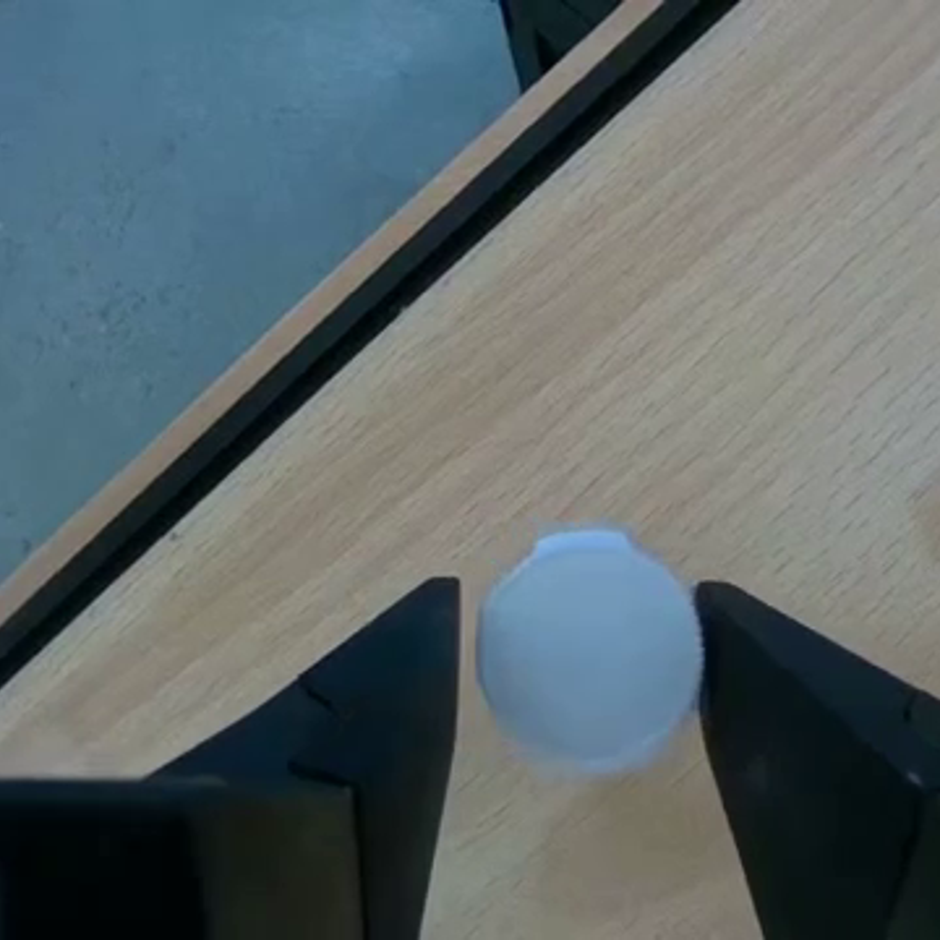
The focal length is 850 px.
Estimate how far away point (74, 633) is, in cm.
17.2
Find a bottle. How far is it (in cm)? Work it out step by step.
Location: (591, 651)
Opposite edges: (507, 737), (672, 573)
Size in the image = sqrt((672 - 507)^2 + (737 - 573)^2) = 233 px
True size ≈ 2.7 cm
Depth = focal length * true size / size in the image = 850 * 2.7 / 233 = 9.8 cm
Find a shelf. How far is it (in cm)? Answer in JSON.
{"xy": [889, 340], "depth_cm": 15.4}
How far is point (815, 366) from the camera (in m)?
0.155
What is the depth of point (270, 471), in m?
0.170
